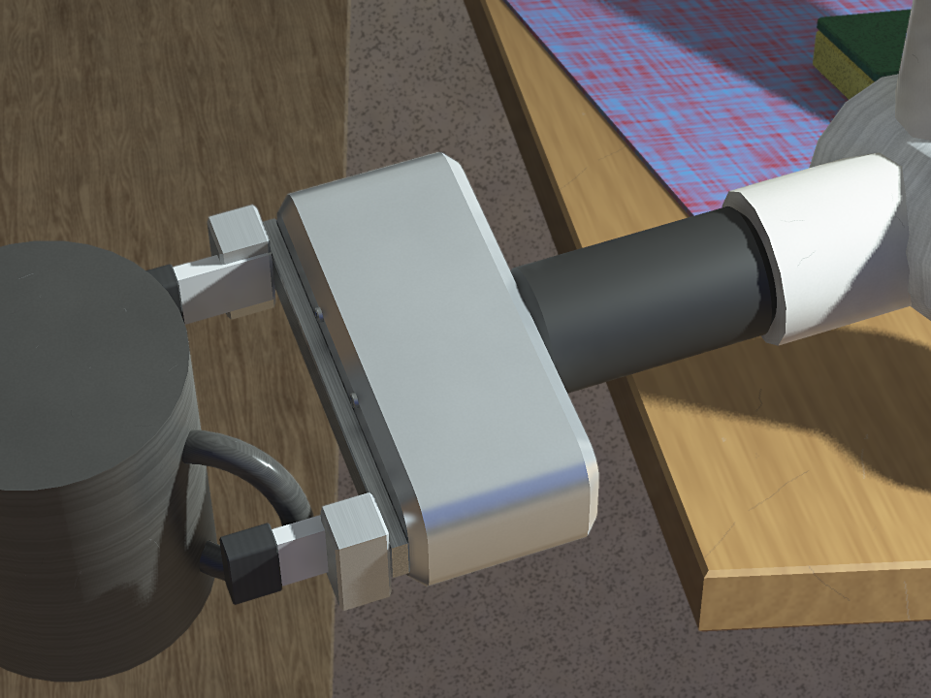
So how far away from us is the mug near (105, 466) in this picture? (in inches) Answer: Approx. 30.7 in
Depth reading at the point at (790, 208)? (in inches) Answer: Approx. 34.2 in
Estimate the distance between the camera and the point at (7, 204). (in inches) Answer: Approx. 131.7 in
The point at (778, 564) is how far from the camera? (in inches) Answer: Approx. 40.5 in
does the point at (410, 450) sit further than 80 in away from the lens
True or false? Answer: False
